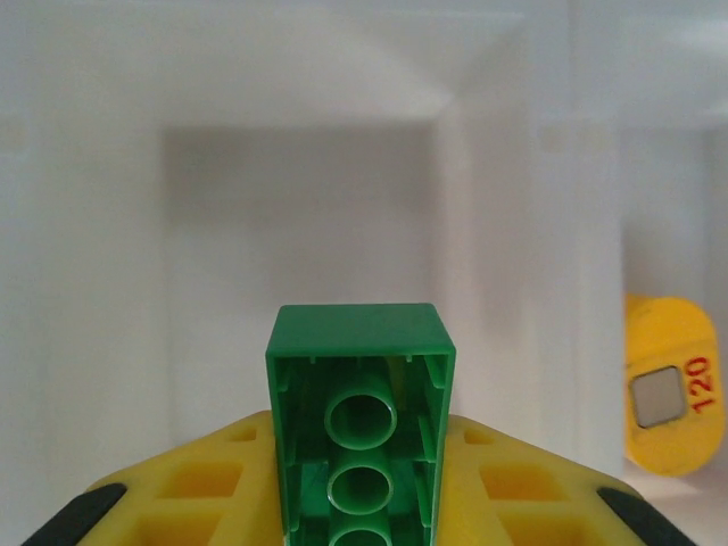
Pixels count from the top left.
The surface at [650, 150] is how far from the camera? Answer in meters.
0.180
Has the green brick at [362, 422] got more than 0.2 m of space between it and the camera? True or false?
false
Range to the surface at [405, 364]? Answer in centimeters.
8.3
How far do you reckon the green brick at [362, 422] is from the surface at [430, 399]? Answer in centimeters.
1.3
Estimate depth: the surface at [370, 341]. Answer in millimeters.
76
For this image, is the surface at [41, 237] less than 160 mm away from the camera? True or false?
true
